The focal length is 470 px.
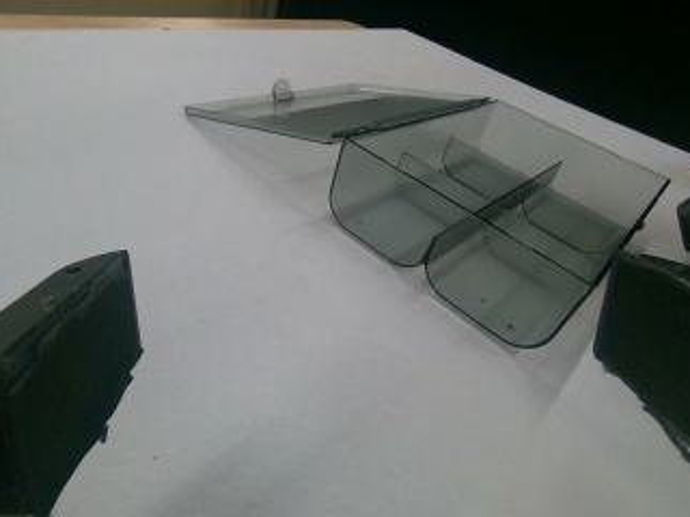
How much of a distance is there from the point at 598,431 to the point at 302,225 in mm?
148

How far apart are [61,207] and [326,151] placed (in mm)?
163

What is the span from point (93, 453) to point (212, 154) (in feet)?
0.587

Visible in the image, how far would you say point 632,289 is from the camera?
0.232ft

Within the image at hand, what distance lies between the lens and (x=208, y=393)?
0.468 ft

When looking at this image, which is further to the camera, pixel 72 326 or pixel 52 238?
pixel 52 238

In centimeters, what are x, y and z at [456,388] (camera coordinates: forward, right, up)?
(17.3, 4.0, -4.8)

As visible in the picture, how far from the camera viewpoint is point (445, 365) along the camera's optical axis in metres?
0.181

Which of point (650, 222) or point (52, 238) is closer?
point (52, 238)

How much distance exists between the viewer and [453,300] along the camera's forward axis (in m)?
0.212

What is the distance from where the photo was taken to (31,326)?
0.197 ft

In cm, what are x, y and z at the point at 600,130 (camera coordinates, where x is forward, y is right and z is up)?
(52.5, 27.7, 14.0)

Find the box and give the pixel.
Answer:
(494, 216)

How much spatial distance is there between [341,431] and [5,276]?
0.415ft

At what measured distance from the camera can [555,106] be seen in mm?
566

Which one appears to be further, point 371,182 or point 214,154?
point 214,154

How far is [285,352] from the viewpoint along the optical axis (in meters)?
0.164

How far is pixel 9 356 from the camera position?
0.180 feet
